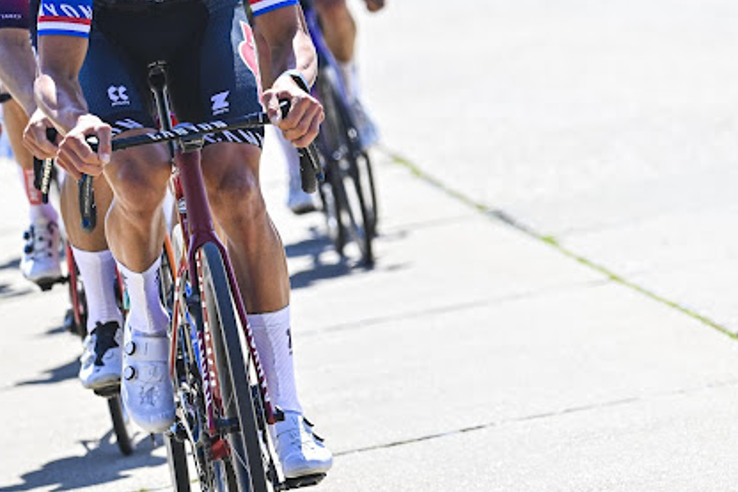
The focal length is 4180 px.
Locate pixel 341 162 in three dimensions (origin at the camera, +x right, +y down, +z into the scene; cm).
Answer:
(-13, -38, 1928)

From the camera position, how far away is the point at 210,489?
1134 centimetres

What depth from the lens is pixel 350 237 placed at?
1980cm

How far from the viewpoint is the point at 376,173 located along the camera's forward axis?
78.9 feet

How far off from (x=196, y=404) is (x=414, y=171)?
12.7m

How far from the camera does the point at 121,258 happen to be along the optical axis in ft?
38.7

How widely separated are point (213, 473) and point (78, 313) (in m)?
3.71

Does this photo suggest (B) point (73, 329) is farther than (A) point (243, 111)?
Yes

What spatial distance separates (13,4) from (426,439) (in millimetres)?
1957

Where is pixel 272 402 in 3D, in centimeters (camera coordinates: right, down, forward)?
(-25, 41, 1099)

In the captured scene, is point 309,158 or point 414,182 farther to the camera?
point 414,182

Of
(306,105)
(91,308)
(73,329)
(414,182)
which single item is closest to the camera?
(306,105)

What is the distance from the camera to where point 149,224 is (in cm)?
1168

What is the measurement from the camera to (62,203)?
45.9 feet

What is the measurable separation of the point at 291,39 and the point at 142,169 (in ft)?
1.88

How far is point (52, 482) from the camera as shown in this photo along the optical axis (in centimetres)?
1380

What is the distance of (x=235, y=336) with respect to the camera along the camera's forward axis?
1042cm

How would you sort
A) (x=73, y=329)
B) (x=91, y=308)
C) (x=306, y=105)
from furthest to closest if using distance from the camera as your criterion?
(x=73, y=329), (x=91, y=308), (x=306, y=105)

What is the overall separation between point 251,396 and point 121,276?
1494mm

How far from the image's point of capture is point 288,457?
10644 millimetres

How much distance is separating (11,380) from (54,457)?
2464mm

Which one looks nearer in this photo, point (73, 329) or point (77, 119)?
point (77, 119)

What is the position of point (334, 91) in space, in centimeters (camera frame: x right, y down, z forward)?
(-16, -71, 1924)
